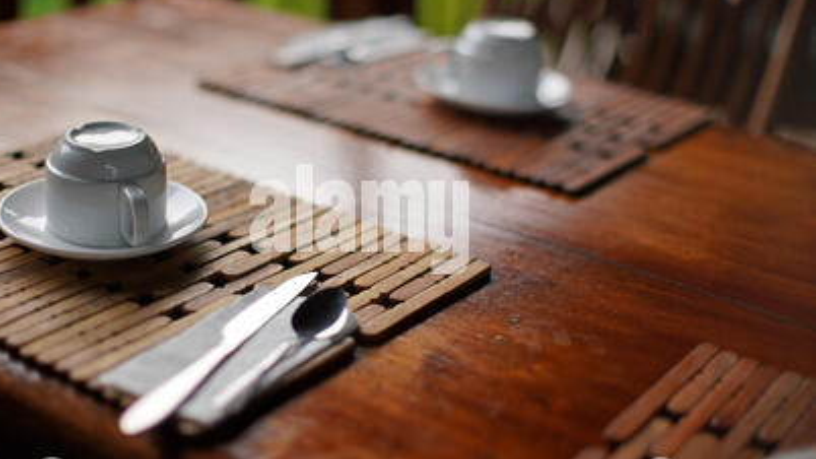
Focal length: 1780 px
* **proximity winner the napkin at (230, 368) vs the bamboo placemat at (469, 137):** The napkin.
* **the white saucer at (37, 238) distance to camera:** 49.7 in.
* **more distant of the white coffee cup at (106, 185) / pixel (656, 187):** Pixel (656, 187).
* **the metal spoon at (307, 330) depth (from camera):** 46.6 in.
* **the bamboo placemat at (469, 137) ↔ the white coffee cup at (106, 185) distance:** 17.8 in.
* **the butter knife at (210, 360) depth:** 44.3 in.
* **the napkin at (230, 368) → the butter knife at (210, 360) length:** 0.6 in.
